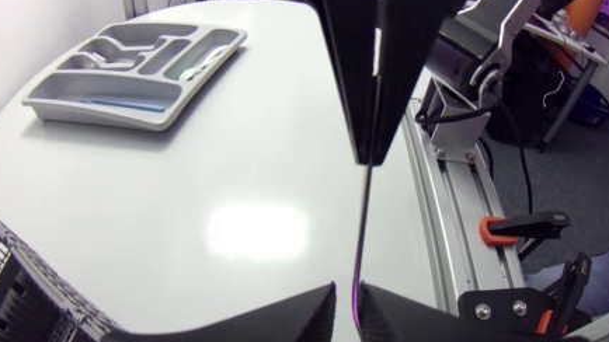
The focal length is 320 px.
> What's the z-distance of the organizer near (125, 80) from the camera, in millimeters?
approximately 366 millimeters
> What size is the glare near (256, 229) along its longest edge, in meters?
approximately 0.101 meters
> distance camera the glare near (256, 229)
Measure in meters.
approximately 0.301 meters
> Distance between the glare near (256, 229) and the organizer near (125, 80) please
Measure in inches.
approximately 13.2 inches
